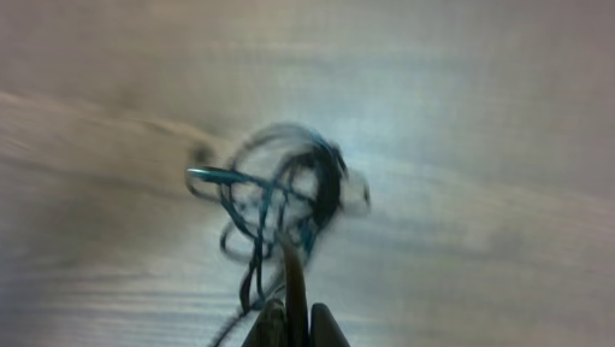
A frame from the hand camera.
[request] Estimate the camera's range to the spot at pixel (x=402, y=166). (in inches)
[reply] 16.1 inches
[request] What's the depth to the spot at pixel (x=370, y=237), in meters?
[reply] 0.406 meters
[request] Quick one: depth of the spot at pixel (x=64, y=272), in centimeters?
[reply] 41.6 centimeters
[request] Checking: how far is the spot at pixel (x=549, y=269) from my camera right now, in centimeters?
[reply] 39.8 centimeters
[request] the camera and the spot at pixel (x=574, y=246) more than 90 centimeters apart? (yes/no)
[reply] No
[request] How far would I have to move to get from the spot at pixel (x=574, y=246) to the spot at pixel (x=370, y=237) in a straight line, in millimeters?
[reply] 210 millimeters
